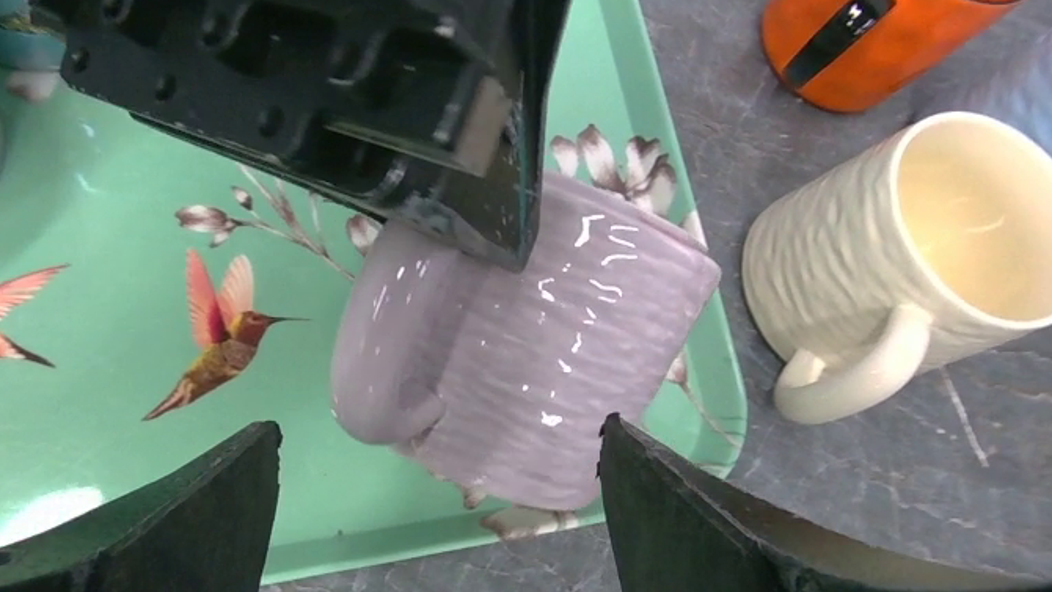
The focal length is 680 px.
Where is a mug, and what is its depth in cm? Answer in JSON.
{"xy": [917, 258], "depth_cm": 24.0}
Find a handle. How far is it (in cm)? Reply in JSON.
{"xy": [817, 396], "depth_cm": 26.1}
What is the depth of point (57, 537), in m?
0.085
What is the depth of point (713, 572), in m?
0.087
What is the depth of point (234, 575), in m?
0.116
